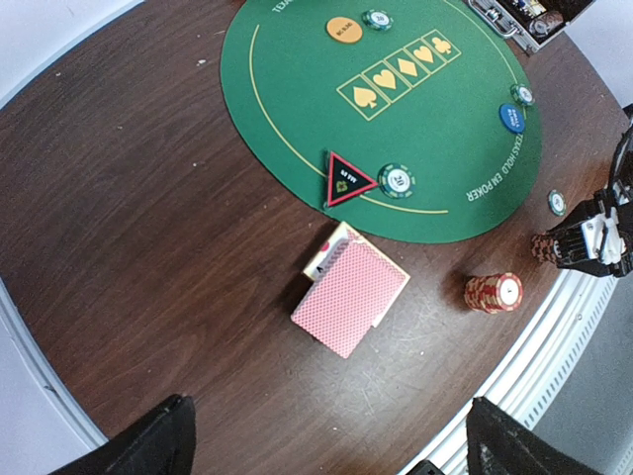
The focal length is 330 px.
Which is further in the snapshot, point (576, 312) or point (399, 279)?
point (576, 312)

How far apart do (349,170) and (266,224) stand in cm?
10.4

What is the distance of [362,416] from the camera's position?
0.324 meters

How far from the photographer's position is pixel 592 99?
0.495 metres

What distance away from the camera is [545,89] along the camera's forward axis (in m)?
0.458

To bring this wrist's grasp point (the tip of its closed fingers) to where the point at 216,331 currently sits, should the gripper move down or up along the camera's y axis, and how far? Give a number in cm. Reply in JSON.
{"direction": "down", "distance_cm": 3.0}

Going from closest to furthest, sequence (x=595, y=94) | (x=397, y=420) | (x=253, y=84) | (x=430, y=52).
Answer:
(x=397, y=420) < (x=253, y=84) < (x=430, y=52) < (x=595, y=94)

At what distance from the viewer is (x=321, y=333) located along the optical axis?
29.5 centimetres

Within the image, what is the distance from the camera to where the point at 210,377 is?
302mm

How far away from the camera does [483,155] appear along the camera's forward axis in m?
0.398

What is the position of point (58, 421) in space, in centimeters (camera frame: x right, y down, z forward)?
(-29.2, 19.0, 25.0)

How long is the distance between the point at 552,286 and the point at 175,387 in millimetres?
492

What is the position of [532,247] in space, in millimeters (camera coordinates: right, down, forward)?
(282, 1, 393)

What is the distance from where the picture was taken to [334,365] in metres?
0.327

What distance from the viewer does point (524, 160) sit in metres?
0.413

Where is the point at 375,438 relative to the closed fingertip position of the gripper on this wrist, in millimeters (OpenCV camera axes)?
(54, 157, 229)

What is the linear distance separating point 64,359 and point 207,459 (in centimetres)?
18.9

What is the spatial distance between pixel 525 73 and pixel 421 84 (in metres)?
0.242

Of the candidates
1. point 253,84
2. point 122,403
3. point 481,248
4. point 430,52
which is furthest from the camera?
point 430,52

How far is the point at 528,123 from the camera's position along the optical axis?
1.408ft

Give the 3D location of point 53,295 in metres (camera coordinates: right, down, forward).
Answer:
(-0.297, 0.052, 0.279)

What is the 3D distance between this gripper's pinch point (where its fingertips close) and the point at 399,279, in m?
0.244

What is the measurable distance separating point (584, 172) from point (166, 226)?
2.081ft

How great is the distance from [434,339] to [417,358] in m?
0.029

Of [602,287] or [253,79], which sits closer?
[253,79]

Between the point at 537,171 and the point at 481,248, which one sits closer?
the point at 481,248

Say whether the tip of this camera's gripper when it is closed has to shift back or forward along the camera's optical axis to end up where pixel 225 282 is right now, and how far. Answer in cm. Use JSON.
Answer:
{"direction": "forward", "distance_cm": 22.6}
